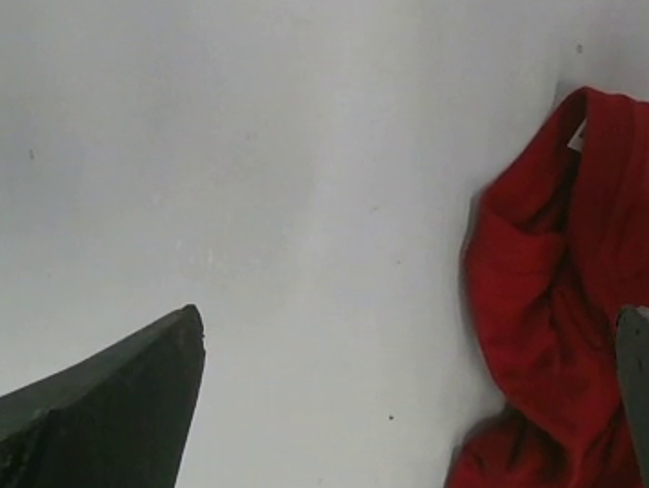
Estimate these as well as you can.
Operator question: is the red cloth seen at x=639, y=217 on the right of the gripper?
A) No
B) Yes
B
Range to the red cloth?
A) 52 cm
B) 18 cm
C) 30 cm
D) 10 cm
C
